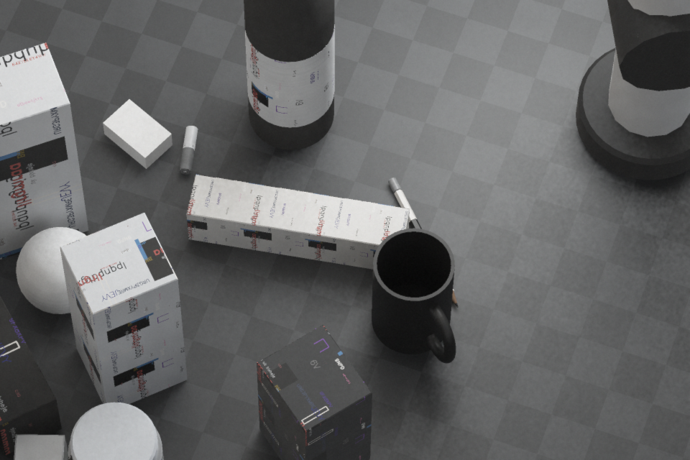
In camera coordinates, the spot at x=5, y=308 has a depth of 2.6m.
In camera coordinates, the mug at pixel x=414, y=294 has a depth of 2.6m.
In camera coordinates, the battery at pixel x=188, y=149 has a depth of 2.7m.
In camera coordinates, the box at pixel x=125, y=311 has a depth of 2.4m.
